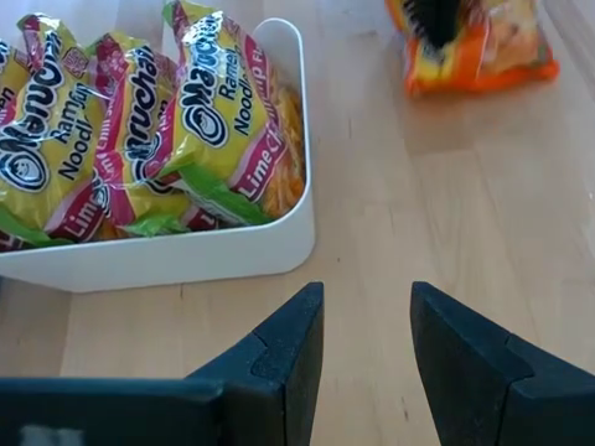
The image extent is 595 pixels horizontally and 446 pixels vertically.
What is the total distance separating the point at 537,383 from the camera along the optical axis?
54 millimetres

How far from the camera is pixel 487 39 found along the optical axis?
0.270m

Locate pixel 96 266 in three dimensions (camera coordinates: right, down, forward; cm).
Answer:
(-10.8, 2.4, 22.5)

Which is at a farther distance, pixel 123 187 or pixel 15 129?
pixel 15 129

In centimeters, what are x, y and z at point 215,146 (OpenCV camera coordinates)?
(-3.6, -3.4, 18.1)

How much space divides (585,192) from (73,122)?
1.015ft

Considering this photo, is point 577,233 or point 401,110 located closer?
point 577,233

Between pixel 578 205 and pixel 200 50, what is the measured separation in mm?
248

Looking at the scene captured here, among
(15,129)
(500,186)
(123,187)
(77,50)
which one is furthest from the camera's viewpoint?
(500,186)

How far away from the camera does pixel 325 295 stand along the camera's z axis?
24.9 centimetres

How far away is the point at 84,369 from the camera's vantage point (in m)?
0.254

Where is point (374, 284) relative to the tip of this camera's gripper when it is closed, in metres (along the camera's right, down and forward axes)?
(0.030, 0.018, 0.139)

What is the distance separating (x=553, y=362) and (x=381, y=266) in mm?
191

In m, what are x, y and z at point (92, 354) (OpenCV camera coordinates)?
(-0.127, 0.082, 0.257)

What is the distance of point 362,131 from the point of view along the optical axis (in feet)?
0.979

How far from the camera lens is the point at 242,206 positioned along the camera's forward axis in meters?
0.196

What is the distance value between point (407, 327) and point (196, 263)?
12.7cm

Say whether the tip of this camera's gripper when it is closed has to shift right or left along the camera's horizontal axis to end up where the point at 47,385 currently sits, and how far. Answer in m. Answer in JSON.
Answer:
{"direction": "left", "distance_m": 0.041}

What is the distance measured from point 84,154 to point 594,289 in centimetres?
29.6

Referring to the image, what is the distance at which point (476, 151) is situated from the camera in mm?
276

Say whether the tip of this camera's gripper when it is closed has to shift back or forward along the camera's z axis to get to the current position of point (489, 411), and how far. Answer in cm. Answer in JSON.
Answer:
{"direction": "back", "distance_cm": 4.7}

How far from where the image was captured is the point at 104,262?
0.219m

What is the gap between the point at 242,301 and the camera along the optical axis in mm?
256

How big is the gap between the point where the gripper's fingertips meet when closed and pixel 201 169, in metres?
0.100

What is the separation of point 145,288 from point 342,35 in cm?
25.8

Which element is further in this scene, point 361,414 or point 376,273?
point 376,273

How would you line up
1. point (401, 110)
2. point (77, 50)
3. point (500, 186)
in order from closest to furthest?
point (77, 50) < point (500, 186) < point (401, 110)
